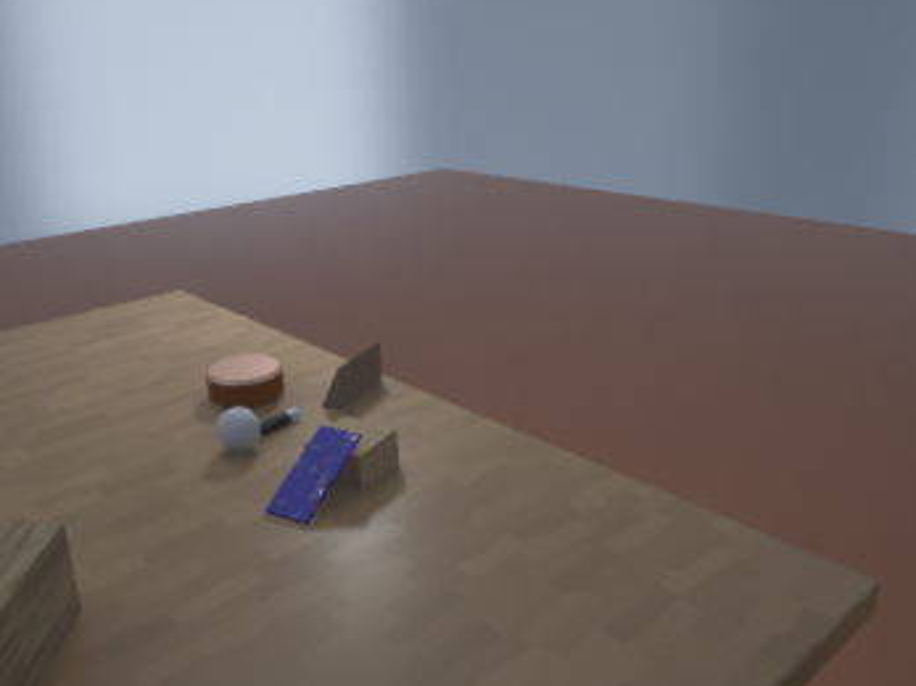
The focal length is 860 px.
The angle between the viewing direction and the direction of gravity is 70 degrees.
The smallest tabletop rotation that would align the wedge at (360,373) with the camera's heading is 25 degrees.
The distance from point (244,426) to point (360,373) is 17.4cm.
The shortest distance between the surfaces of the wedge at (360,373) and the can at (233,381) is 5.4cm.
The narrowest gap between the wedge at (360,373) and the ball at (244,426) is 9.8cm.
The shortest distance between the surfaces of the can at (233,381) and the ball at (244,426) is 7.0cm.
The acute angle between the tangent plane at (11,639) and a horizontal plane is 90 degrees.
